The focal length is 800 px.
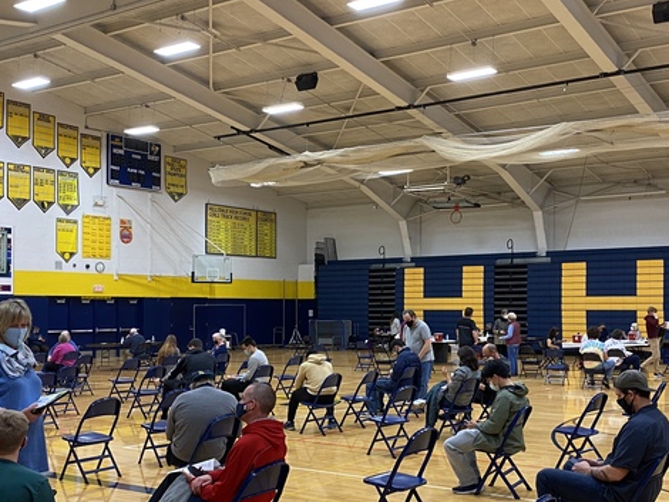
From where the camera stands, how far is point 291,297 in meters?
28.8

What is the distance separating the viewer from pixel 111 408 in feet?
25.2

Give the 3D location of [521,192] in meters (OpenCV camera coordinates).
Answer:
(5.36, -1.66, 22.74)

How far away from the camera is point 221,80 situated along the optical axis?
1931 cm

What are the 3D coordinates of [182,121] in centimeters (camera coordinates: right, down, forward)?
(-419, -358, 2262)

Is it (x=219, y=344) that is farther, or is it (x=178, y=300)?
(x=178, y=300)

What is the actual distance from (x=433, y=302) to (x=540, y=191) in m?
5.21

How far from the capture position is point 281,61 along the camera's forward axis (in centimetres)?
1782

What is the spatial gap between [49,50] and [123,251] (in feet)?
20.6

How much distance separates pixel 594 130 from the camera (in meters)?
11.8

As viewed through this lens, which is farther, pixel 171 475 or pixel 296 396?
pixel 296 396

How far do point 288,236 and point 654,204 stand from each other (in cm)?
1260

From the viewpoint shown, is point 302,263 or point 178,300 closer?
point 178,300

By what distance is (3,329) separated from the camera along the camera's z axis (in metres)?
4.39

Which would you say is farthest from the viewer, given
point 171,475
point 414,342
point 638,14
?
point 638,14

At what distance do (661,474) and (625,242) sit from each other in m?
19.6

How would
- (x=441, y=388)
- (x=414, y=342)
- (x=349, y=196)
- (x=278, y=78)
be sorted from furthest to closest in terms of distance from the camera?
1. (x=349, y=196)
2. (x=278, y=78)
3. (x=414, y=342)
4. (x=441, y=388)

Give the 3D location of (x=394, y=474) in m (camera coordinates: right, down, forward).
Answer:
(0.43, 1.59, 5.61)

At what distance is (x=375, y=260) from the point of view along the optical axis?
27791 millimetres

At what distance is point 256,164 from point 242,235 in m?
11.4

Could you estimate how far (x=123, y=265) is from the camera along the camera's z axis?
75.3 ft

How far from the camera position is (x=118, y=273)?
22.8 metres

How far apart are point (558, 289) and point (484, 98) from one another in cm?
767
